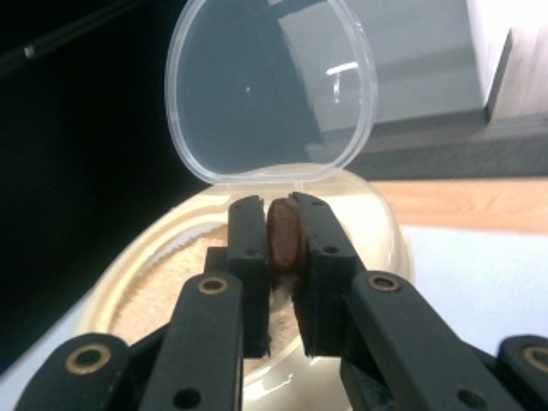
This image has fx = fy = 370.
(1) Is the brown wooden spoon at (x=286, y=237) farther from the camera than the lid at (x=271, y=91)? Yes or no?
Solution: no
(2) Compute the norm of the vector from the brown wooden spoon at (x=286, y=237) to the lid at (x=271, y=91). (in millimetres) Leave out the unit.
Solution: 153
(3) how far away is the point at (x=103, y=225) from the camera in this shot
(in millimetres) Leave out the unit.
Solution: 1198
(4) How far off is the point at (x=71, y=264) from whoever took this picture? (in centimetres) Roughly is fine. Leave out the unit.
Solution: 112
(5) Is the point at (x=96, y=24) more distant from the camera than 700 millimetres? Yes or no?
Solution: yes
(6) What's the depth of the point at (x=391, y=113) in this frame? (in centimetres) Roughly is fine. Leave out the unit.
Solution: 191
